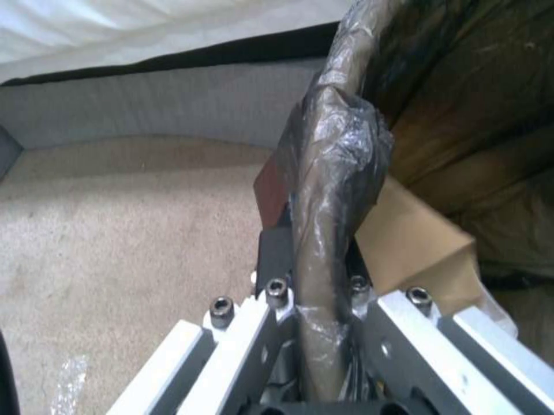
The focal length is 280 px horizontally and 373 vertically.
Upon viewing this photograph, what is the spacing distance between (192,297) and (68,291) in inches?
9.93

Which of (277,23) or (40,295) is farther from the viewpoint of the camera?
(40,295)

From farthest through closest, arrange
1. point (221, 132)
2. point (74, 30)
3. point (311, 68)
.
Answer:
point (221, 132), point (311, 68), point (74, 30)

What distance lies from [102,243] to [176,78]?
1.023 ft

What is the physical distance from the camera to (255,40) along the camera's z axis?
512mm

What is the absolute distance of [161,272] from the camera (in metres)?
0.56

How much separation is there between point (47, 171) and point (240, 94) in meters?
0.54

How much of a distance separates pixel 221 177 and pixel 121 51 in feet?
0.91

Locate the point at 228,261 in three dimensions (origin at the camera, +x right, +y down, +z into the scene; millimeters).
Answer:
(-93, 77, 558)

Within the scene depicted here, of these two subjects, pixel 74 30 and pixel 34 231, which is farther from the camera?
pixel 34 231

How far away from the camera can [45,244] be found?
2.008 ft

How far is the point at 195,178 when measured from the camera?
67.0 cm

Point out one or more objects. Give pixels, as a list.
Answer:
- brown liner [332, 149]

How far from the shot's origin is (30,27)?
43.3cm

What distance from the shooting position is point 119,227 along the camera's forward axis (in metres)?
0.62

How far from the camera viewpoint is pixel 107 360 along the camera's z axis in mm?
483

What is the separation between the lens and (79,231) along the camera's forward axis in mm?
622

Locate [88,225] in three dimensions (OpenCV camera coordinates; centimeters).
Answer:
(-41.9, 2.6, 62.8)
